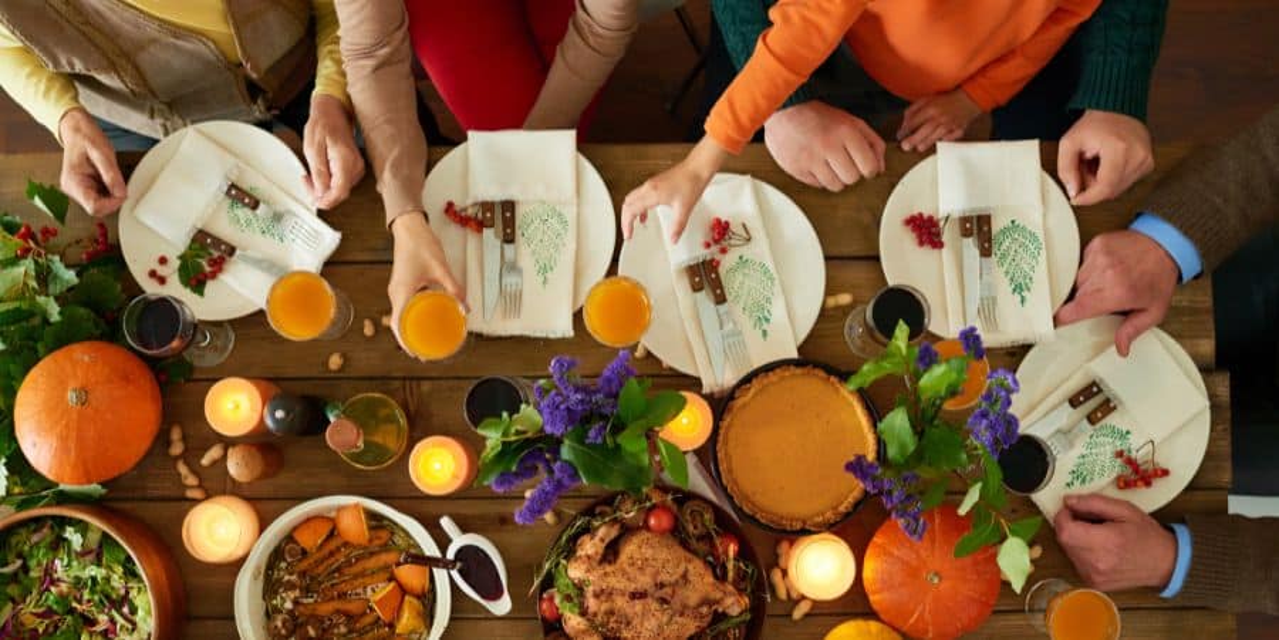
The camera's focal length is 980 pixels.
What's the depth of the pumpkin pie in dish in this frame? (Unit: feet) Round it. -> 4 feet
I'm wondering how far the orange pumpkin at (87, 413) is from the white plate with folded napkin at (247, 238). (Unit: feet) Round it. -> 1 foot
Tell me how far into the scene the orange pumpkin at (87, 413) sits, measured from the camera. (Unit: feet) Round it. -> 4 feet
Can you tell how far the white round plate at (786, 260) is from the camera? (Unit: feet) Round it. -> 4 feet
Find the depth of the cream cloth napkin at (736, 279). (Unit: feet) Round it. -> 4 feet
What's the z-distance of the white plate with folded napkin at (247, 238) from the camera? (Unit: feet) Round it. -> 4 feet
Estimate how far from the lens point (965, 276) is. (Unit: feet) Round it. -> 4 feet
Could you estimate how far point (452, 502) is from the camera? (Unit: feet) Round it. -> 4 feet
